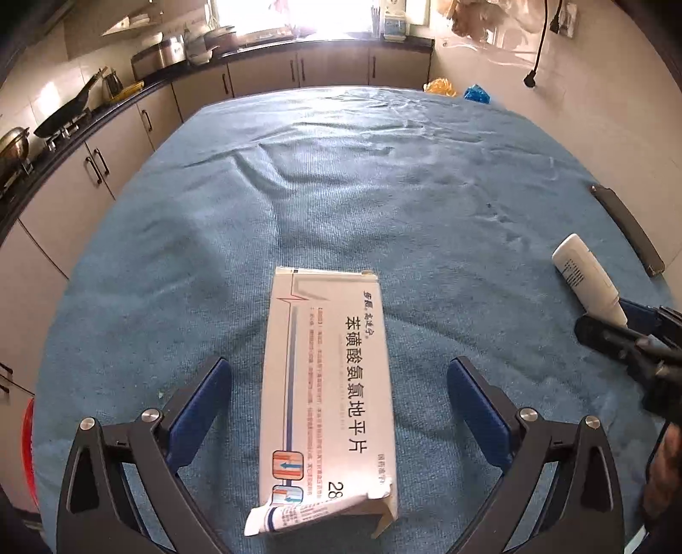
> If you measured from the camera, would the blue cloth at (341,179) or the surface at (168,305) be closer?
The surface at (168,305), I think.
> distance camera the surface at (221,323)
Estimated at 12.5 cm.
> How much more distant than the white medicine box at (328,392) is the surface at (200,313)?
3.8 cm farther.
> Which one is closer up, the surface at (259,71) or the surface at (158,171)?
That would be the surface at (158,171).
